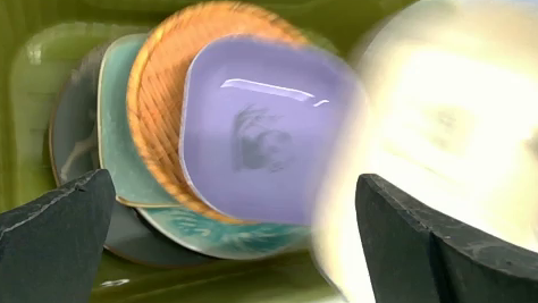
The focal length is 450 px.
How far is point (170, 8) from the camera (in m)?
0.413
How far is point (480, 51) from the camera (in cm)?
21.4
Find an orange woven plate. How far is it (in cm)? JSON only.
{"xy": [157, 82], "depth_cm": 32.3}
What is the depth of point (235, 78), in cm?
34.6
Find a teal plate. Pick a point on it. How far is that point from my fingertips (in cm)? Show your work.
Where the fingertips would meet: pixel (231, 182), depth ≈ 14.9 cm
Teal plate: pixel (136, 187), depth ≈ 31.3 cm
Ahead = object depth - fingertip depth = 31.3 - 14.9 = 16.4 cm
Right of the fingertips ≈ -7.3 cm
Down from the fingertips ≈ 2.2 cm
Total distance = √(ahead² + right² + down²) = √(16.4² + (-7.3)² + 2.2²) = 18.1 cm
